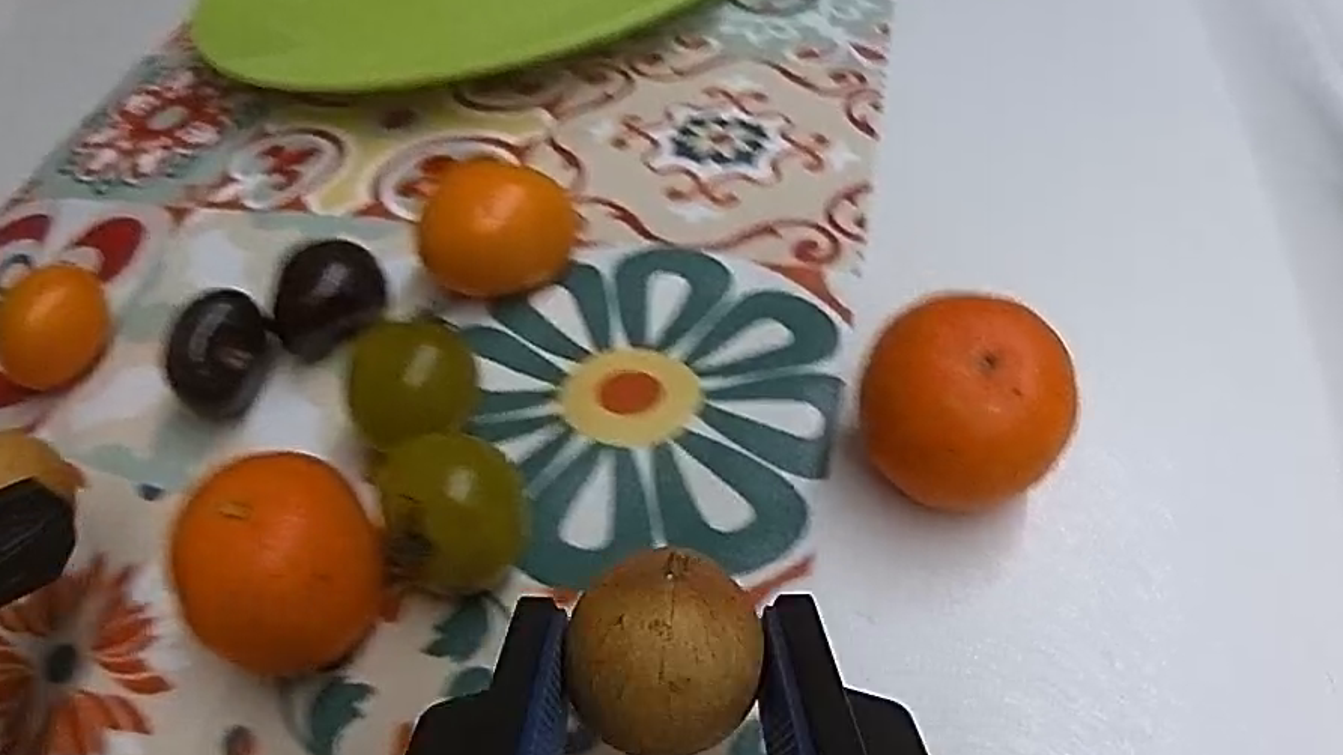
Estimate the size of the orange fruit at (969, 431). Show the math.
Real span ≈ 3.8 cm
Opposite edges: (969, 294), (969, 510)
Span in pixels = 510 - 294 = 216 px
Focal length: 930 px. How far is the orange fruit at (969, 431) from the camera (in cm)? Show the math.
Distance from the camera = focal length · real span / span in pixels = 930 · 3.8 / 216 = 16.4 cm
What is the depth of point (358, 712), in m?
0.15
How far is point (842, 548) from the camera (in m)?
0.17
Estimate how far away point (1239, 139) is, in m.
0.24
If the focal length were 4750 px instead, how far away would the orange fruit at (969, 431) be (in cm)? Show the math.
Distance from the camera = focal length · real span / span in pixels = 4750 · 3.8 / 216 = 83.6 cm
